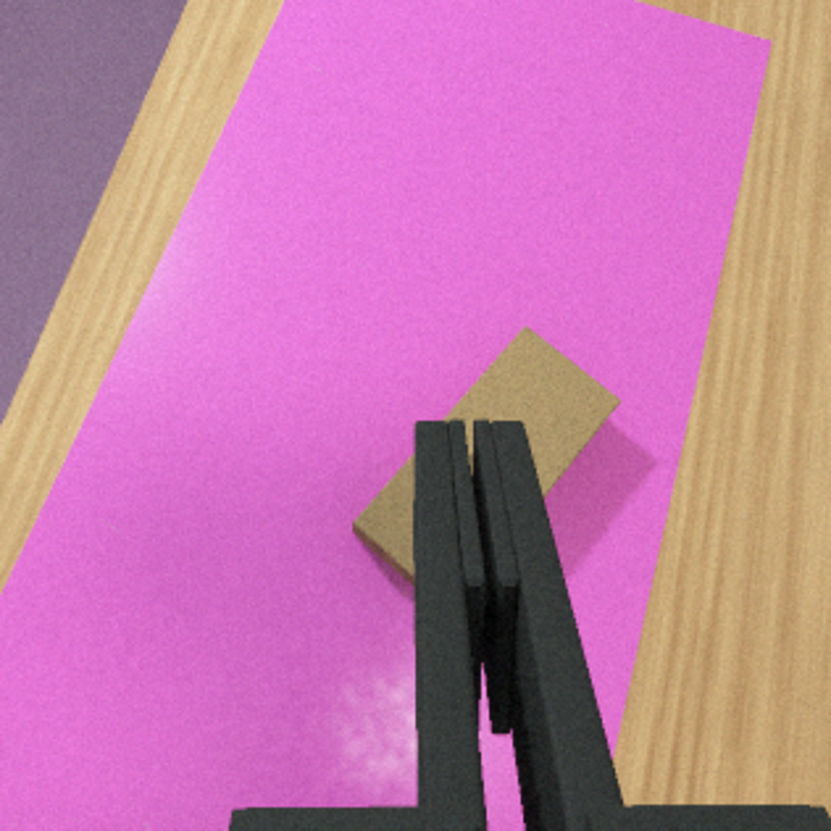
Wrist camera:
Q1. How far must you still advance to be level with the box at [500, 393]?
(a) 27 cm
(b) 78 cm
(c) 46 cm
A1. (a)

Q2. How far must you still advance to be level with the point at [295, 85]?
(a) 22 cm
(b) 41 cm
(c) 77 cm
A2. (b)

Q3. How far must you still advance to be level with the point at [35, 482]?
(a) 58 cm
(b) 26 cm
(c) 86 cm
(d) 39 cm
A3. (b)

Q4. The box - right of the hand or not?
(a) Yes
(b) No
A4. (a)

